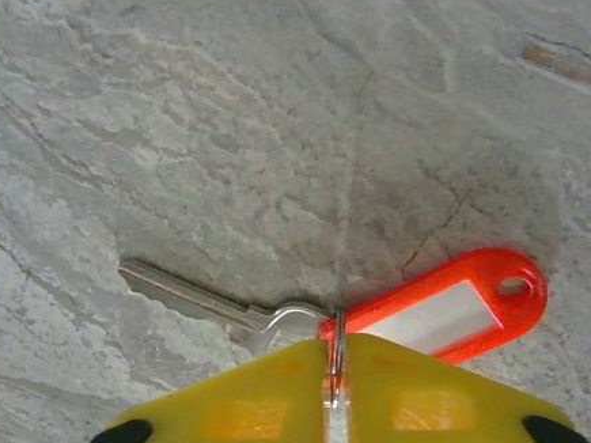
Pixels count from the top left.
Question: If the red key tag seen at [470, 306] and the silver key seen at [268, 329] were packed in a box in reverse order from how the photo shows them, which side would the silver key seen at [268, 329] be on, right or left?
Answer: right

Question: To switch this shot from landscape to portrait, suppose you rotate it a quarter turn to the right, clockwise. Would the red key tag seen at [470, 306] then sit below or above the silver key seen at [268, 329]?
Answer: below

